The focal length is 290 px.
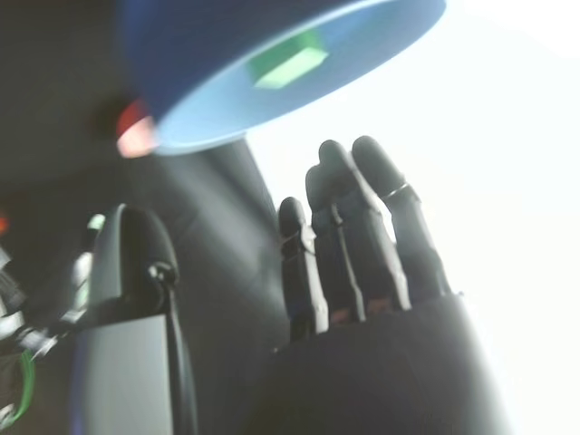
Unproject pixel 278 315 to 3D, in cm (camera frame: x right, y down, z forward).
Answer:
(-6.1, 19.6, 58.5)

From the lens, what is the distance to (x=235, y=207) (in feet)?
1.992

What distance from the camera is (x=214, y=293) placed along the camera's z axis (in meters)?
0.578

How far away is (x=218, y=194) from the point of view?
1.990 ft

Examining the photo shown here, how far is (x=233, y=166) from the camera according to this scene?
616 mm

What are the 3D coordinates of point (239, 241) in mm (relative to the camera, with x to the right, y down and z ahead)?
(-144, 45, 599)

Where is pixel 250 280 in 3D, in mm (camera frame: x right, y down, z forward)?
(-120, 125, 590)

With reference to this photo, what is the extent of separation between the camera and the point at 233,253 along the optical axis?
1.946 ft

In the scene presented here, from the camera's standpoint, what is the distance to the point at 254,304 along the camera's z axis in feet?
1.914

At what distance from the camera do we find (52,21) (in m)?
0.120

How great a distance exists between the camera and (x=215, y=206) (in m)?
0.602

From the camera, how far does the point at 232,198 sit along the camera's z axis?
1.999 feet
